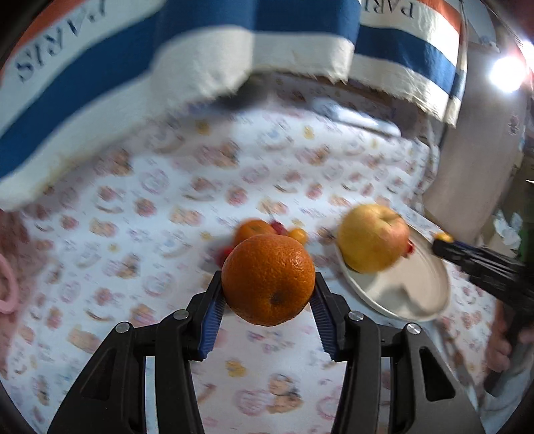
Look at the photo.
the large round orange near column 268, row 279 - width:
4.6 centimeters.
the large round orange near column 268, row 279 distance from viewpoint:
8.9 centimeters.
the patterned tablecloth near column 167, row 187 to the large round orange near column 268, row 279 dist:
20.6 centimeters.
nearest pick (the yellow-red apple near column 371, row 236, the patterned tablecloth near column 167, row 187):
The yellow-red apple.
